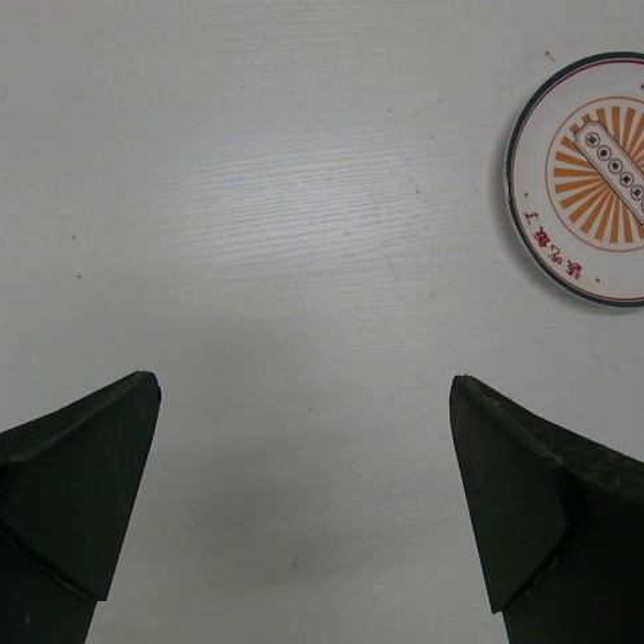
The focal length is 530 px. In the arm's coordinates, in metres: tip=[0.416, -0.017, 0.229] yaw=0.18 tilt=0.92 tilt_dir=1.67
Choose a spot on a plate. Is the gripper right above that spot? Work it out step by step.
Plate: pixel (627, 160)
Going straight down, the gripper lands at: (280, 361)
Gap right in the picture ≈ 0.249 m
Gap up in the picture ≈ 0.146 m
Picture right, in the arm's axes = (cos(yaw), sin(yaw)) = (cos(0.18), sin(0.18)) = (0.984, 0.179)
Picture up, in the arm's axes = (-sin(yaw), cos(yaw)) = (-0.179, 0.984)
Move = gap right × picture right + gap up × picture up = 0.249 × (0.984, 0.179) + 0.146 × (-0.179, 0.984) = (0.219, 0.188) m
Target = tip + move = (0.416, -0.017) + (0.219, 0.188) = (0.635, 0.171) m
Length of the move = √(0.219² + 0.188²) = 0.289 m
Lined up (within 0.02 m)? 0.289 ≥ 0.02, so no
